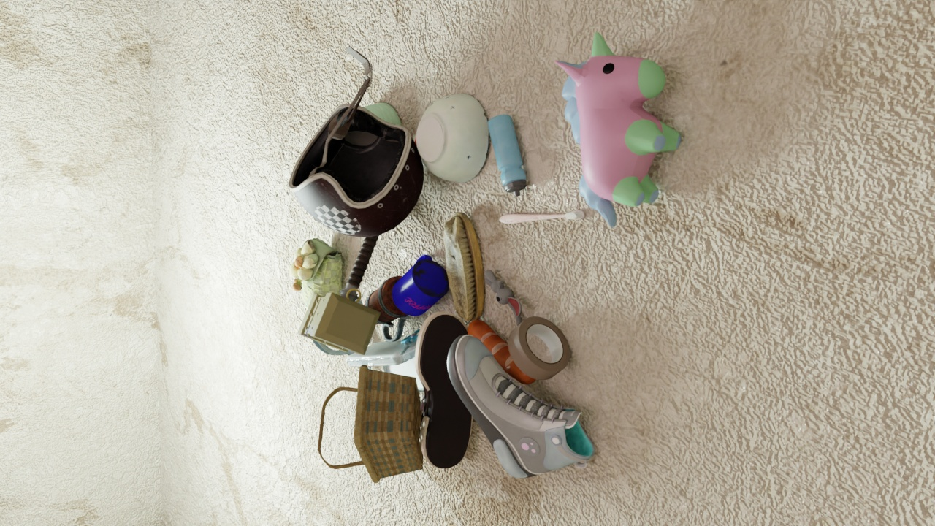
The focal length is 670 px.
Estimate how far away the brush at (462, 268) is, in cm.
117.8
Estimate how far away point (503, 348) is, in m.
1.106
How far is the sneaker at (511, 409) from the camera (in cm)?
102.8
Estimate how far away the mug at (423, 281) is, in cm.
126.6
